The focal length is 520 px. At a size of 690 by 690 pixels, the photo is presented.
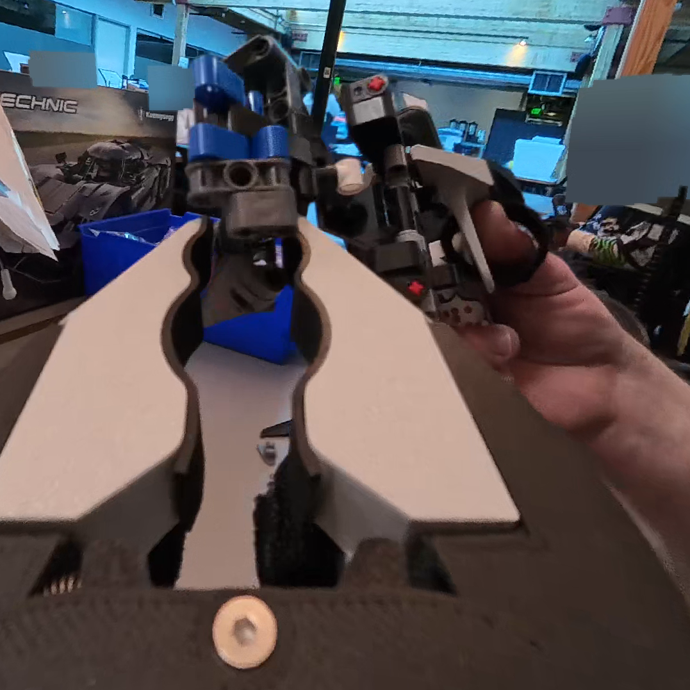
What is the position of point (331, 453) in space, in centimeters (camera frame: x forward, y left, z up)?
(7.4, 0.3, -1.4)

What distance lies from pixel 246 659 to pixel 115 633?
1.3cm

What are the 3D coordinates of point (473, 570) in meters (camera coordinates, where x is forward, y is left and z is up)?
(0.066, -0.013, -0.024)

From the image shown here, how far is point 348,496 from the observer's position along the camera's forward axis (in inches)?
2.82

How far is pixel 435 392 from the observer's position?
3.38 inches

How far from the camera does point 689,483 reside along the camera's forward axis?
12.87 inches

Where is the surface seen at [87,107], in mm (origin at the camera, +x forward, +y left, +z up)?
(540, 309, 284)

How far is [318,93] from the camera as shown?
1.629 m

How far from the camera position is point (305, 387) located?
3.24 inches

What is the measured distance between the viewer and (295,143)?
0.392 ft

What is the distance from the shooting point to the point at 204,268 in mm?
119

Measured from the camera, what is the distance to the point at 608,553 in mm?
70

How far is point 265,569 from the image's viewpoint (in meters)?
0.284

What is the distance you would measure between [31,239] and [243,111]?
315mm
